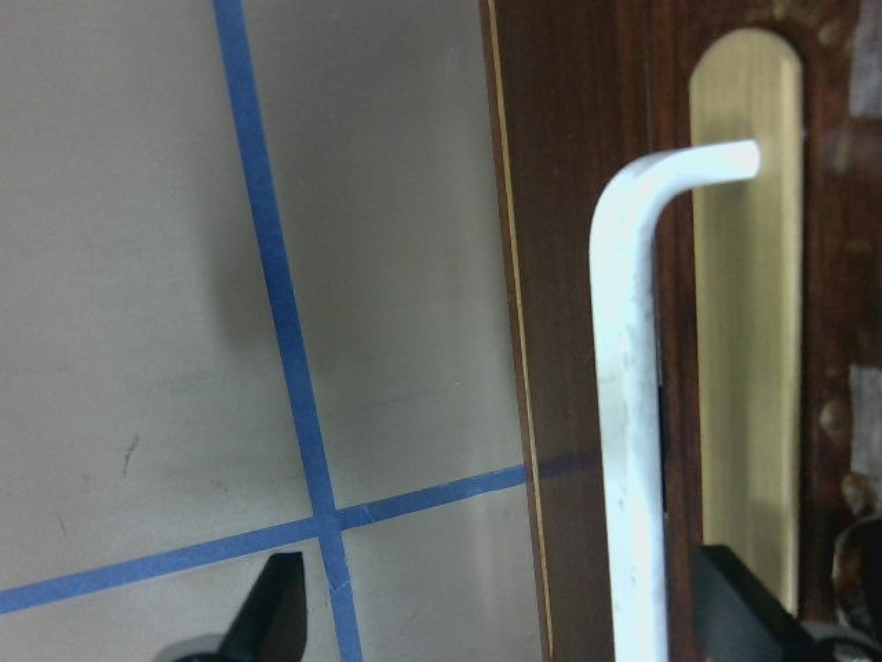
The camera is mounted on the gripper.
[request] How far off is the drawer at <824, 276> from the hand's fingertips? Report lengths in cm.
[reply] 9.9 centimetres
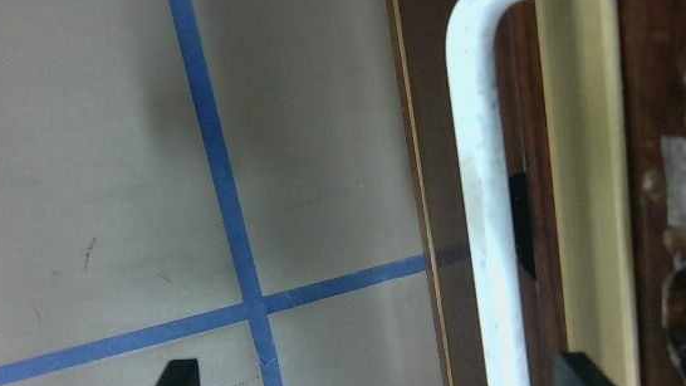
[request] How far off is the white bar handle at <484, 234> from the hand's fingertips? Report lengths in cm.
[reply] 4.9 centimetres
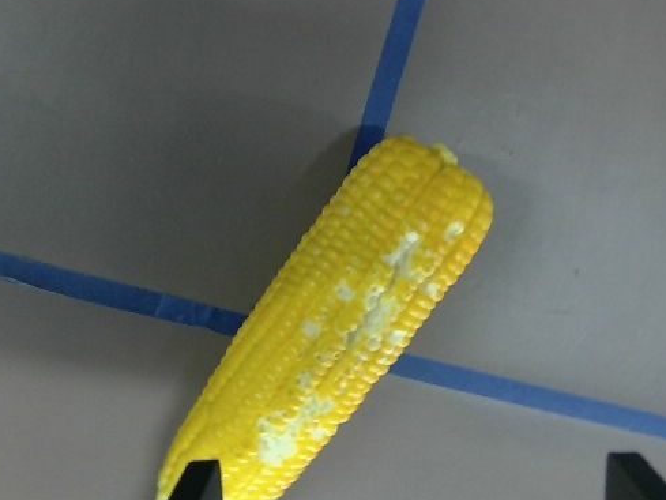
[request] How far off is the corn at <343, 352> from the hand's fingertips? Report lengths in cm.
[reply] 5.2 centimetres
